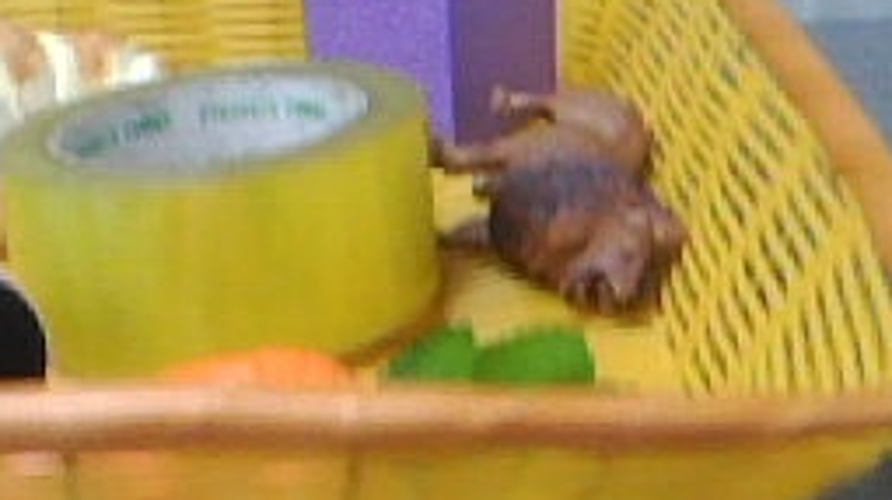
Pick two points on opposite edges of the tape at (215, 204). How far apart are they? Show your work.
Actual size: about 10.5 cm
Opposite edges: (4, 238), (432, 197)
Apparent size = sqrt((432 - 4)^2 + (238 - 197)^2) = 430 px
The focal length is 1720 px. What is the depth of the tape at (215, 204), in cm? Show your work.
Depth = focal length * actual size / apparent size = 1720 * 10.5 / 430 = 42.0 cm
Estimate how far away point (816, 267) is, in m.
0.353
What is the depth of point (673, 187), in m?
0.470
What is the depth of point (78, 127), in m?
0.457
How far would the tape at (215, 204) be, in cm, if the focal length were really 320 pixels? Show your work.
Depth = focal length * actual size / apparent size = 320 * 10.5 / 430 = 7.8 cm
